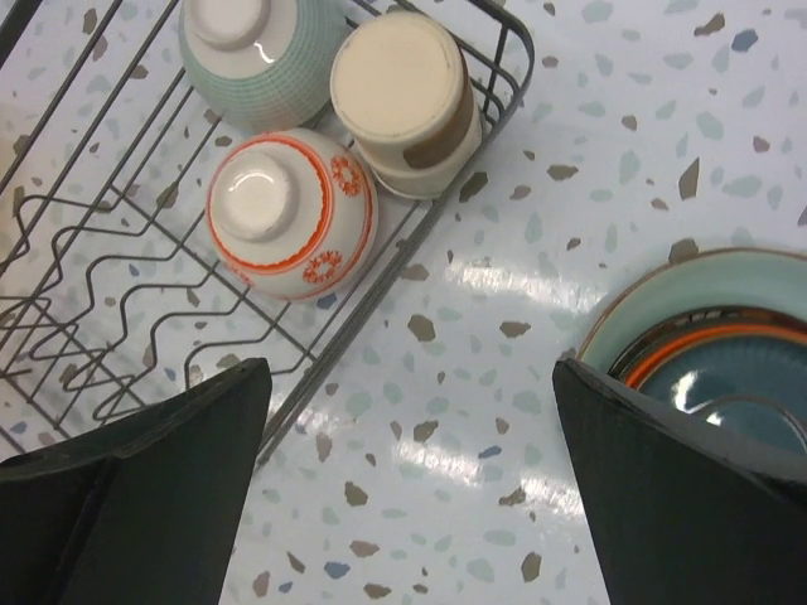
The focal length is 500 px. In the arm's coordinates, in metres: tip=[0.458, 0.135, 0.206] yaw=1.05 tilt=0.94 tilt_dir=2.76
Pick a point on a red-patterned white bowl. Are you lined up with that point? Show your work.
Red-patterned white bowl: at (293, 198)
Where the gripper would land if lowered straight down: (462, 351)
Offset right in the image ≈ -0.085 m
Offset up in the image ≈ 0.085 m
Image right, in the arm's axes = (cos(yaw), sin(yaw)) = (cos(1.05), sin(1.05)) = (0.498, 0.867)
Image up, in the arm's axes = (-sin(yaw), cos(yaw)) = (-0.867, 0.498)
Move = offset right × image right + offset up × image up = -0.085 × (0.498, 0.867) + 0.085 × (-0.867, 0.498) = (-0.116, -0.031) m
Target = tip + move = (0.458, 0.135) + (-0.116, -0.031) = (0.342, 0.104) m
Length of the move = √((-0.116)² + (-0.031)²) = 0.120 m
Lined up (within 0.02 m)? 0.120 ≥ 0.02, so no
